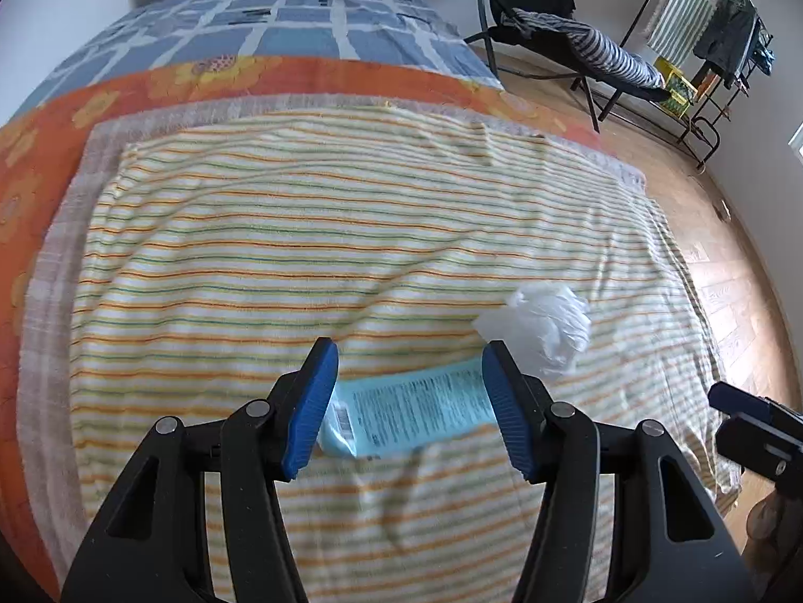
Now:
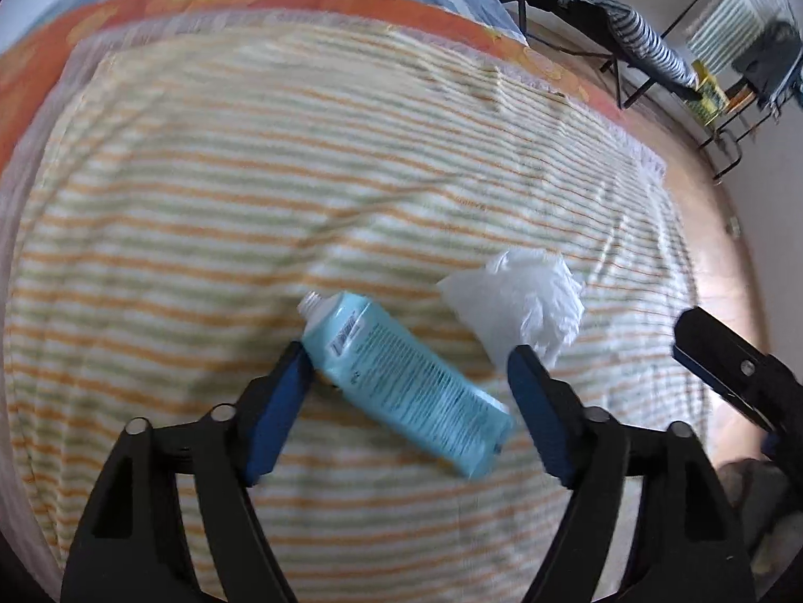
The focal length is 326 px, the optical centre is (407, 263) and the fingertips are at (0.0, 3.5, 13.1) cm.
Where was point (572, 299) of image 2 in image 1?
[579, 316]
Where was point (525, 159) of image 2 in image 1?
[521, 205]
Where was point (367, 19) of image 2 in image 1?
[365, 97]
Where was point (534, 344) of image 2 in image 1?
[555, 356]
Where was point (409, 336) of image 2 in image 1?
[455, 368]
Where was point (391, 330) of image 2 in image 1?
[440, 365]
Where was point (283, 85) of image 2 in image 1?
[309, 171]
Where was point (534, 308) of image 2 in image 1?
[550, 328]
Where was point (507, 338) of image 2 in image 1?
[534, 355]
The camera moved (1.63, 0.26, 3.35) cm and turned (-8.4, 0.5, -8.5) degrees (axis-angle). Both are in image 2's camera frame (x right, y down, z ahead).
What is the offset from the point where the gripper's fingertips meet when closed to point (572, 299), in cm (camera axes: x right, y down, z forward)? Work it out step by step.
Match in image 1: (579, 316)
Lens distortion: too large to triangulate
Depth by eye ≈ 12.7 cm
Right of the camera ≈ 7.1 cm
Down from the camera ≈ 1.5 cm
From the fingertips = (right, down, depth) - fingertips = (7.1, 1.5, 12.7) - (0.0, 3.5, 13.1) = (7.1, -2.0, -0.4) cm
Would closing now pinch that exact spot? no
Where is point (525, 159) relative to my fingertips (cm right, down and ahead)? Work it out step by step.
Match in image 1: (521, 205)
Lens distortion: too large to triangulate
Depth by eye ≈ 20.3 cm
Right of the camera ≈ 8.0 cm
Down from the camera ≈ -7.1 cm
From the fingertips = (right, down, depth) - fingertips = (8.0, -7.1, 20.3) - (0.0, 3.5, 13.1) = (8.0, -10.6, 7.2) cm
Would closing now pinch that exact spot? no
